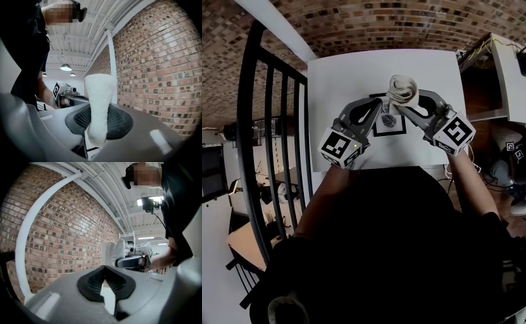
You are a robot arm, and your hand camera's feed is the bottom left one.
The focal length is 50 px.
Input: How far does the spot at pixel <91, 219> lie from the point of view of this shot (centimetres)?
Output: 86 centimetres
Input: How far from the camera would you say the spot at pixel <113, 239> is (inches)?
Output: 61 inches
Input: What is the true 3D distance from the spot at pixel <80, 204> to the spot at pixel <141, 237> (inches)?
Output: 161 inches
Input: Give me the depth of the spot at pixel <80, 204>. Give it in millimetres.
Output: 660 millimetres
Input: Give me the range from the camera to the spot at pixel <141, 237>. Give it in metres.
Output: 2.97 metres
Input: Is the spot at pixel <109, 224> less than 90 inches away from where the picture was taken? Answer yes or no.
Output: yes
